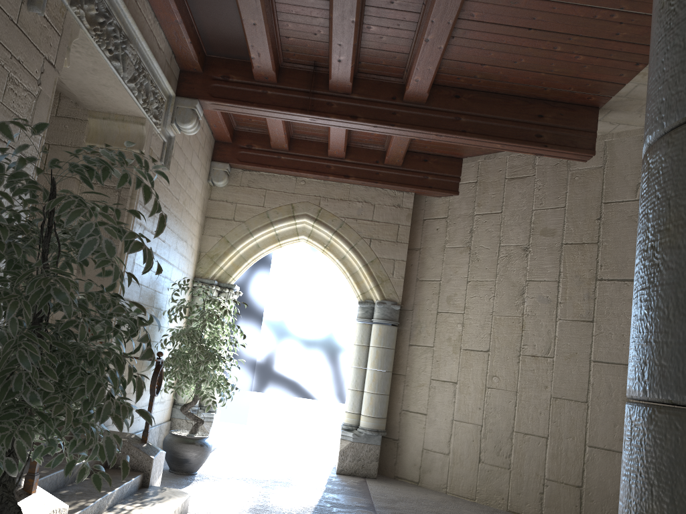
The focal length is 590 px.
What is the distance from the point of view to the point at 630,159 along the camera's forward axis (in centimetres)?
499

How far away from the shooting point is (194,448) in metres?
4.82

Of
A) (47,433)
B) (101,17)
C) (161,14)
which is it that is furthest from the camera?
(161,14)

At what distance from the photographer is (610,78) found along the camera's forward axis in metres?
4.26

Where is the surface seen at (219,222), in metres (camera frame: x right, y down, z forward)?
(-1.28, -0.64, 6.14)

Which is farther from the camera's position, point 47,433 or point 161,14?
point 161,14

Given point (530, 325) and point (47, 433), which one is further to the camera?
point (530, 325)

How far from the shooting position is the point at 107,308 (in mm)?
1952

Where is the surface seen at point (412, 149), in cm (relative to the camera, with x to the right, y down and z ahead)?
(71, -139, 611)

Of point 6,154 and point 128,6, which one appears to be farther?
point 128,6

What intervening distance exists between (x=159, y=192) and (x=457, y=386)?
10.6ft

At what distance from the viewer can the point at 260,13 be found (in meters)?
3.72

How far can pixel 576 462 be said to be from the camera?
4.82 metres

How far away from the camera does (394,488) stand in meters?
5.47

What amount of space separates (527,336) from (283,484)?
2.50 meters

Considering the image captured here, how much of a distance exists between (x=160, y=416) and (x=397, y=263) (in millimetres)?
2747

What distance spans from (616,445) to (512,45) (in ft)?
10.2

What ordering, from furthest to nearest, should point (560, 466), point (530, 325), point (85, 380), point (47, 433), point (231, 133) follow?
1. point (231, 133)
2. point (530, 325)
3. point (560, 466)
4. point (85, 380)
5. point (47, 433)

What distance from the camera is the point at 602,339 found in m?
4.86

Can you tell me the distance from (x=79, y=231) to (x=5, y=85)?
1.30 meters

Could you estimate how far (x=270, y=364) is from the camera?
25.6 ft

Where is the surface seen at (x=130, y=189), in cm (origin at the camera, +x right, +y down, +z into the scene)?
(-146, -66, 407)

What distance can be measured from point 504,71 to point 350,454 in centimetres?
372
